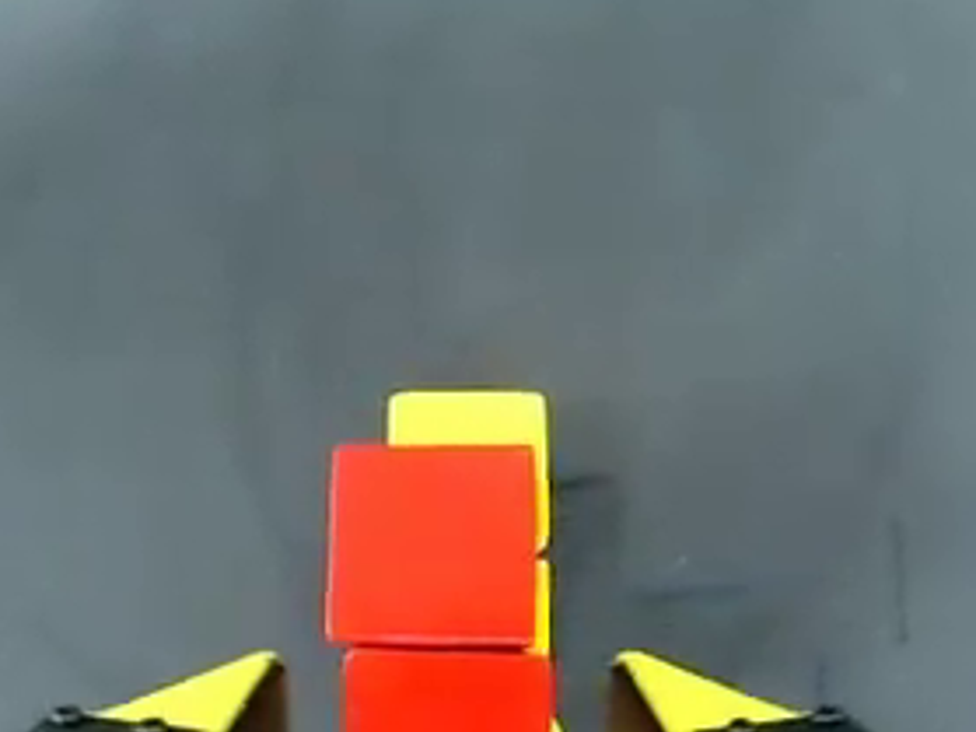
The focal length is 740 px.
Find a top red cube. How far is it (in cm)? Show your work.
Pixel: (432, 527)
Endpoints: (330, 548), (533, 548)
Apparent span = 533 - 330 = 203 px
Actual span ≈ 3.0 cm
Depth = focal length · actual span / apparent span = 740 · 3.0 / 203 = 10.9 cm
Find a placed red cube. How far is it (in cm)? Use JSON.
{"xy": [446, 730], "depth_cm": 11.5}
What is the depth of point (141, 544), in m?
0.223
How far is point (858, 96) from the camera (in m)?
0.272
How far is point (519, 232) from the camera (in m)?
0.253
